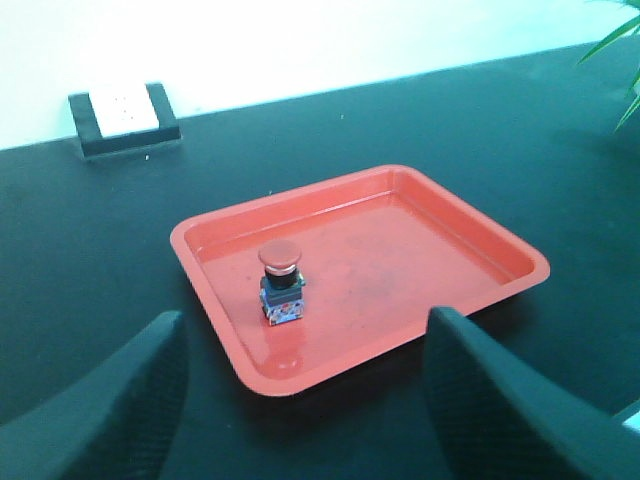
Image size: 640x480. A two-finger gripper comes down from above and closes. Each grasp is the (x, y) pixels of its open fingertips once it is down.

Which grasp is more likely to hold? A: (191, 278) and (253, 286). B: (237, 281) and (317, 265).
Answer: B

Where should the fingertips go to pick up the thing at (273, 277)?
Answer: [[251, 282], [308, 272]]

